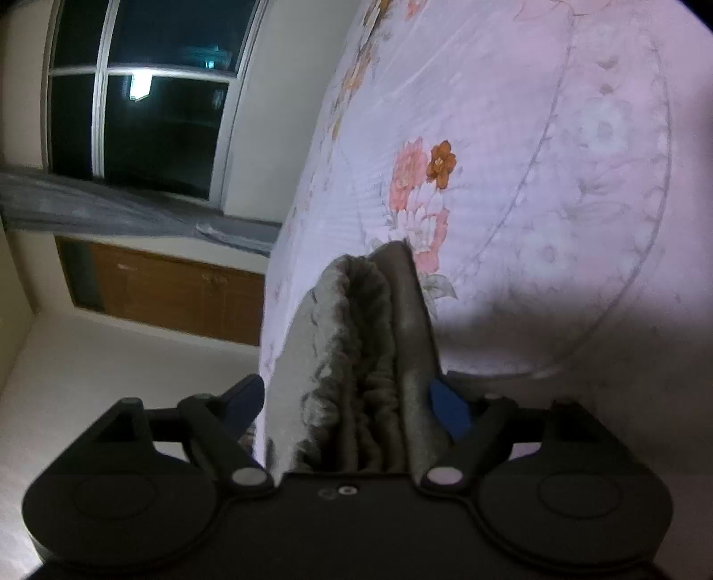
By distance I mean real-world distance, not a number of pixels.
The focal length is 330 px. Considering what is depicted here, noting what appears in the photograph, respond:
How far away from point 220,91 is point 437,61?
1736 millimetres

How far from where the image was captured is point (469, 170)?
162 mm

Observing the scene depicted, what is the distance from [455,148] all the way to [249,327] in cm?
259.8

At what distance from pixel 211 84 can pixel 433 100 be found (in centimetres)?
177.6

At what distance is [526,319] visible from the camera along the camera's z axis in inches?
4.47

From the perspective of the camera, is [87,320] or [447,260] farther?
[87,320]

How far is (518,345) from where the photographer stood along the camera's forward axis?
0.115m

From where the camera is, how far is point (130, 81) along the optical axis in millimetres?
1243

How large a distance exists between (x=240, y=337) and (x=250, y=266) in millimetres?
779

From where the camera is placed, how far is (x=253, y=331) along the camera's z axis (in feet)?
8.657

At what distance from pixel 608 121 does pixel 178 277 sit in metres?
2.498

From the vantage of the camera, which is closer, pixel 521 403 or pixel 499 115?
pixel 521 403

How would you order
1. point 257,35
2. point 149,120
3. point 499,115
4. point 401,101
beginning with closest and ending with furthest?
point 499,115, point 401,101, point 257,35, point 149,120

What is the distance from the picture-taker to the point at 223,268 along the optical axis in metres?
2.165

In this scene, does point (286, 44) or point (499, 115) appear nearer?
point (499, 115)

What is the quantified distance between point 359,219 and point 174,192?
1.988 metres

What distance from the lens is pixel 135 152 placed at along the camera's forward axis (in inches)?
62.04

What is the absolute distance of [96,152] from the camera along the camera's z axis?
4.792 feet

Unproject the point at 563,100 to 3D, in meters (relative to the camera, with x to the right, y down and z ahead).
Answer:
(0.087, -0.085, 0.096)

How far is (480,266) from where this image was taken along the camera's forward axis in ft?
0.481

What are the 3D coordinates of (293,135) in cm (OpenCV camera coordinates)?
(-31.5, -90.8, 158.9)

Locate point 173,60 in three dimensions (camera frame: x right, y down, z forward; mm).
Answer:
(-972, -1330, 1227)

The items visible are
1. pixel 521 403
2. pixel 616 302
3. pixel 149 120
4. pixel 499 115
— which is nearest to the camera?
pixel 616 302
